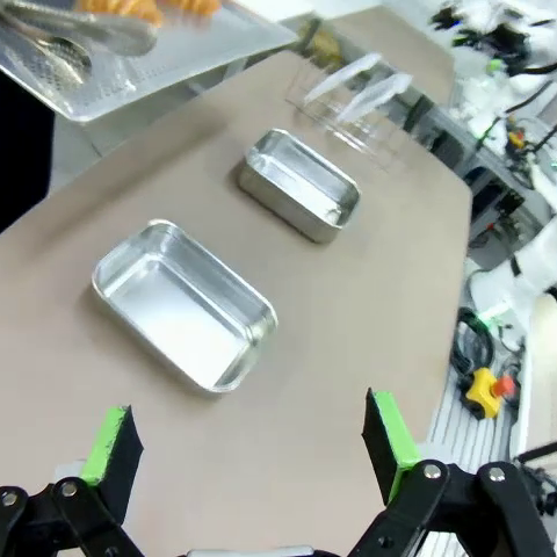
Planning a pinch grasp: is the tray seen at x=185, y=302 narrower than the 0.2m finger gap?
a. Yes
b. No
a.
